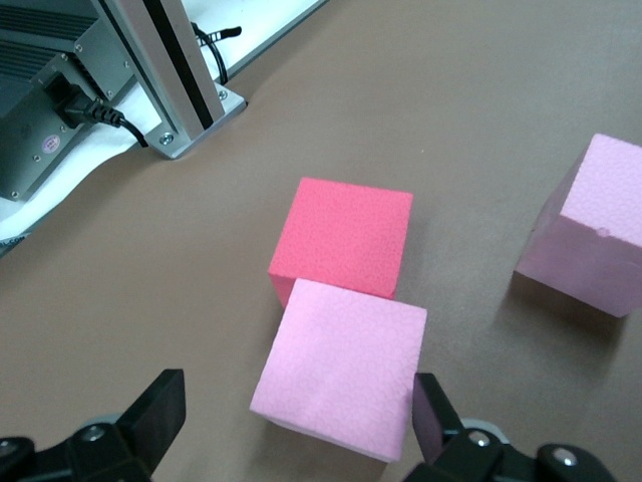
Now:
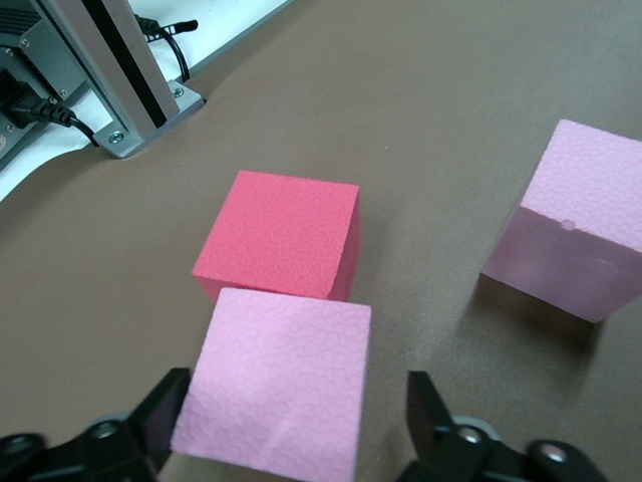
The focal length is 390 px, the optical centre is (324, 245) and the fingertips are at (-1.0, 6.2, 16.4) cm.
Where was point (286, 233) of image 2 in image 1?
[350, 236]
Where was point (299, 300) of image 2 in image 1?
[364, 297]
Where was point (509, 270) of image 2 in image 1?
[542, 269]
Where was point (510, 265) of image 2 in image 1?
[543, 265]
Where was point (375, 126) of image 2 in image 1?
[411, 129]
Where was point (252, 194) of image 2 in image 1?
[315, 199]
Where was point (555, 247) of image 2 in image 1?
[589, 251]
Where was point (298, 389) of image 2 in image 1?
[359, 373]
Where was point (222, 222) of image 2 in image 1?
[290, 225]
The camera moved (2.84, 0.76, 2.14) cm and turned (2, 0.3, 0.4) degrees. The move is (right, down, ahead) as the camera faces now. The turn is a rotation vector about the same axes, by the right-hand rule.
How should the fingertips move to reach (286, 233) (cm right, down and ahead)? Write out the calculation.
In image 1: (350, 236)
Lens distortion: small
With the camera's turn undone = (350, 236) rotated by (-2, -0.3, -0.4) degrees = (348, 249)
Shift in x = 348 − 286 = 62 px
Pixels from centre = 348 − 324 = 24 px
Depth = (focal length × move right − pixels from centre × move ahead) / shift = (390 × 2.84 − 24 × 2.14) / 62 = (1107.6 − 51.36) / 62 = 1056.24 / 62 = 17.0 cm
Right of the camera = (x − centre x) × depth / focal length = (286 − 324) × 17.0 / 390 = -1.7 cm
Down from the camera = (y − centre y) × depth / focal length = (233 − 245) × 17.0 / 390 = -0.5 cm
Offset = (right, down, depth) − fingertips = (-1.7, -0.5, 17.0) − (-1.0, 6.2, 16.4) = (-0.7, -6.7, 0.6) cm
Would closing now pinch that exact spot? no
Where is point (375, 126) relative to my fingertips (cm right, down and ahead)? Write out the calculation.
In image 1: (411, 129)
Lens distortion: small
With the camera's turn undone = (411, 129) rotated by (-2, -0.3, -0.4) degrees = (407, 143)
Shift in x = 407 − 375 = 32 px
Pixels from centre = 407 − 324 = 83 px
Depth = (focal length × move right − pixels from centre × move ahead) / shift = (390 × 2.84 − 83 × 2.14) / 32 = (1107.6 − 177.62) / 32 = 929.98 / 32 = 29.1 cm
Right of the camera ≈ 3.9 cm
Down from the camera ≈ -9.0 cm
Offset = (right, down, depth) − fingertips = (3.9, -9.0, 29.1) − (-1.0, 6.2, 16.4) = (4.9, -15.2, 12.7) cm
Would closing now pinch that exact spot? no
